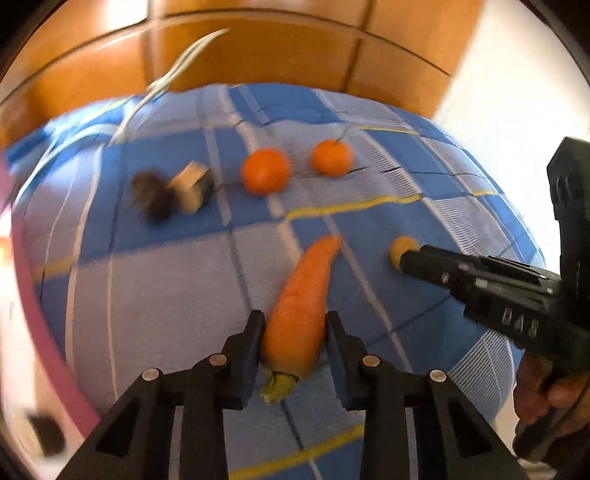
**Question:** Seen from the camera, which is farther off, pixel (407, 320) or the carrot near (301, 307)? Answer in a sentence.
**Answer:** Pixel (407, 320) is further away.

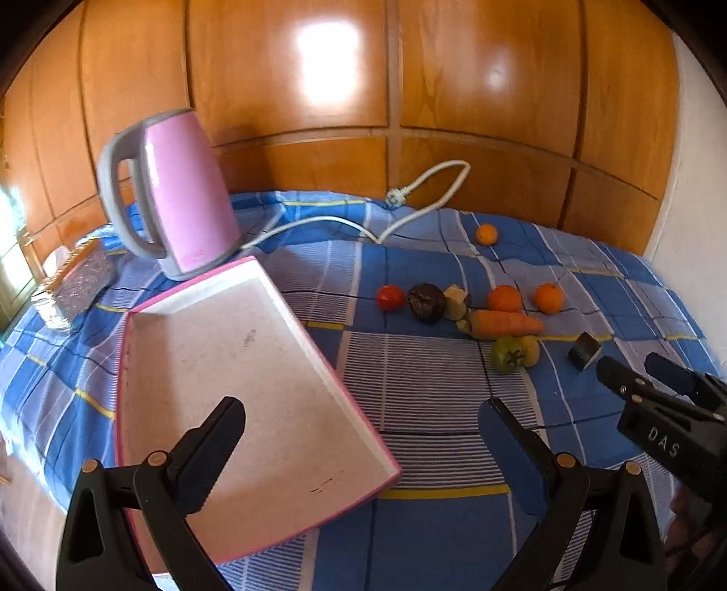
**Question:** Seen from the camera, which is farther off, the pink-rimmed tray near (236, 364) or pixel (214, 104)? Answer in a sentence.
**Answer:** Pixel (214, 104) is further away.

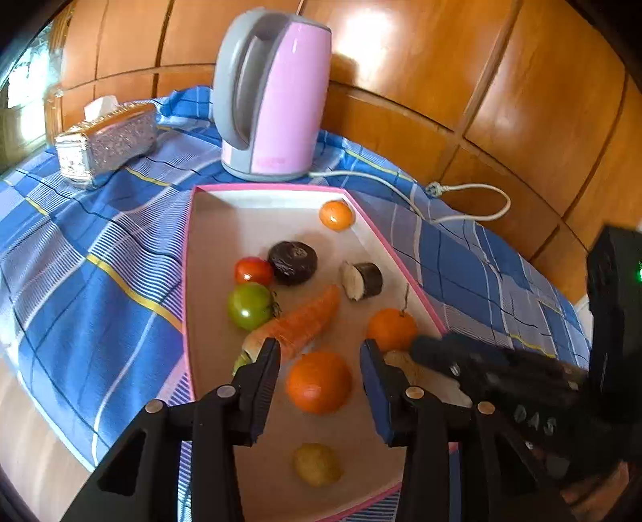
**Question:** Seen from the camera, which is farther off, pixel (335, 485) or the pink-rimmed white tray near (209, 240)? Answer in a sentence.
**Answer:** The pink-rimmed white tray near (209, 240) is further away.

